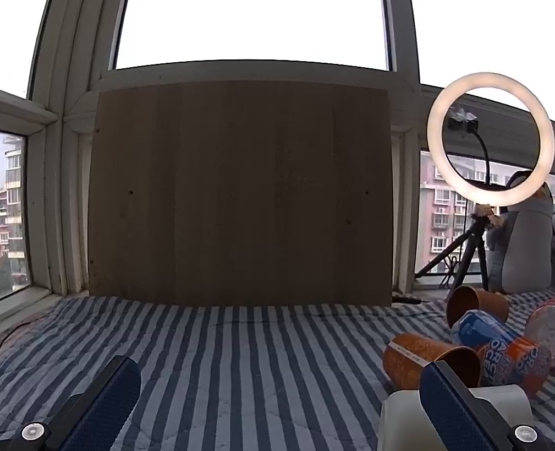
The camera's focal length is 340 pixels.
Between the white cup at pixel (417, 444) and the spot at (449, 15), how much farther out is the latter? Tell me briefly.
Depth difference is 489 millimetres.
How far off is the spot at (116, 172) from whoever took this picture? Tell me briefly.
Around 546 millimetres.
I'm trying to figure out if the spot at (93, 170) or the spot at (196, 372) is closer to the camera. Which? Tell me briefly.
That would be the spot at (196, 372).
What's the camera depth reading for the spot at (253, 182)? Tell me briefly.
Looks like 558 millimetres.
